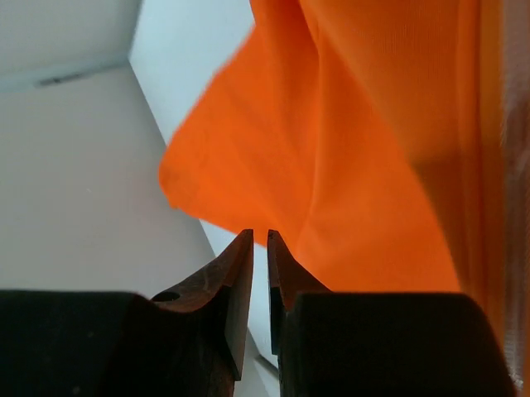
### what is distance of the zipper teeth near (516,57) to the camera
4.5 inches

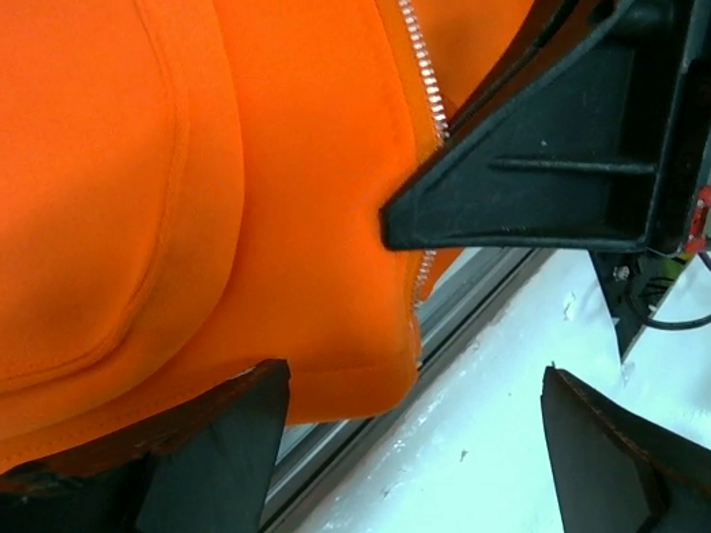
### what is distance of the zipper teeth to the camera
5.7 inches

